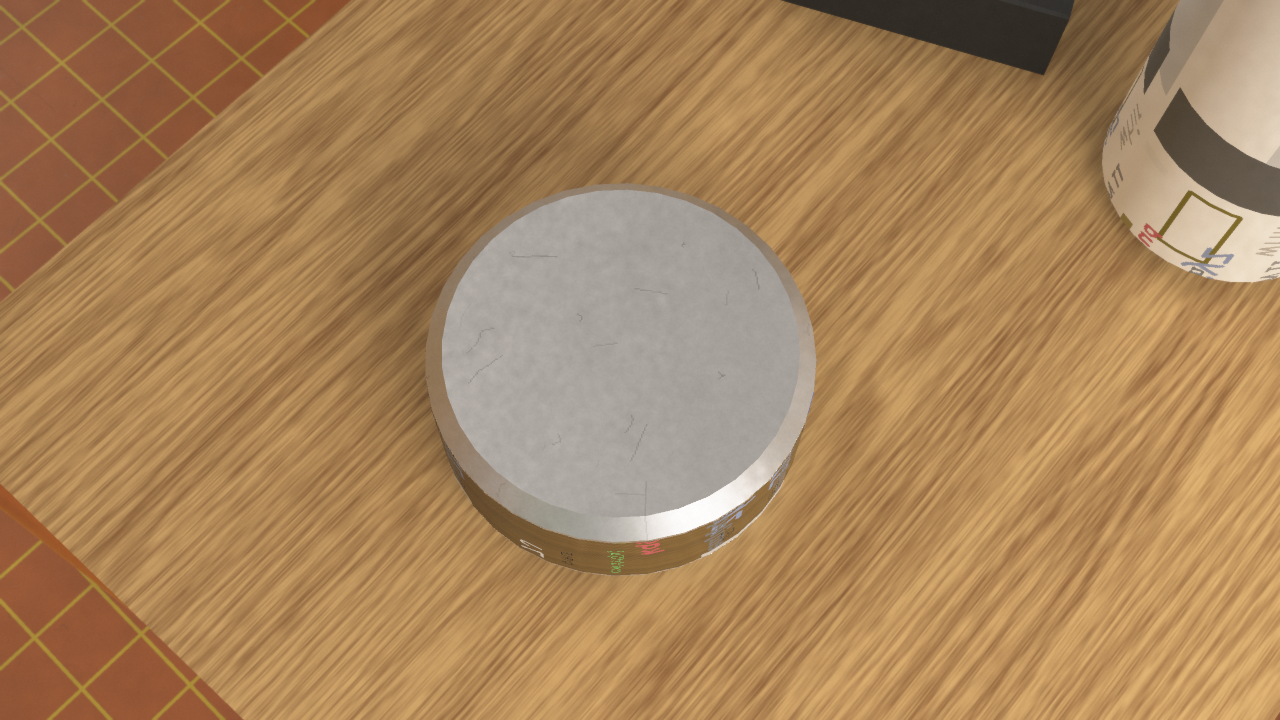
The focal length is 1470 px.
Of the pair point (986, 27) and the can located at (620, 377), the one farther out is point (986, 27).
Judging by eye, point (42, 336) is 13.9 inches from the camera.
From the camera's viewpoint, the farther of point (973, 16) and point (1182, 690) is point (973, 16).
Point (719, 183) lies at roughly 14.7 inches from the camera.
The 3D distance between the can located at (620, 377) and point (719, 183) comes to 3.2 inches.
The range from the camera to point (1094, 169) is 14.8 inches.
From where the picture was taken, point (722, 87) is about 15.1 inches away.
